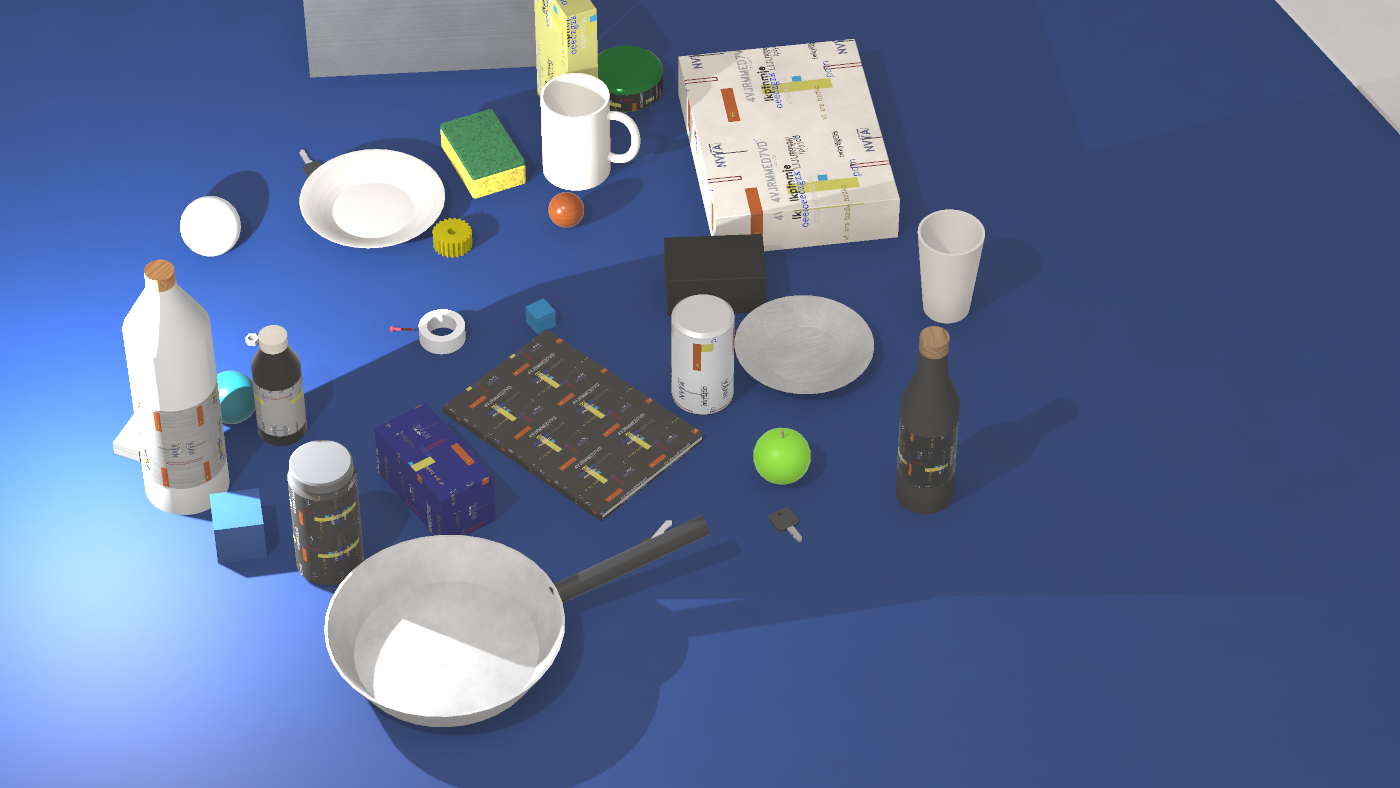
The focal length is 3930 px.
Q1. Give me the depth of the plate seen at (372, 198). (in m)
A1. approx. 4.41m

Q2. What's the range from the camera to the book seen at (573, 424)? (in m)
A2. approx. 4.16m

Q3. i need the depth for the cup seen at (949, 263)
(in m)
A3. approx. 4.20m

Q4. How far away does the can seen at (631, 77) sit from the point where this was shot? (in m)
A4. approx. 4.51m

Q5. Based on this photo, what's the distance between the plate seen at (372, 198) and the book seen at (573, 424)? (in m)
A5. approx. 0.43m

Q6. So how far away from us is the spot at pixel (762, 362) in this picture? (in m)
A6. approx. 4.23m

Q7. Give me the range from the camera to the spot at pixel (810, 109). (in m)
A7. approx. 4.43m

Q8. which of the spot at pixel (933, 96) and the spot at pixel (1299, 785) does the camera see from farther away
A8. the spot at pixel (933, 96)

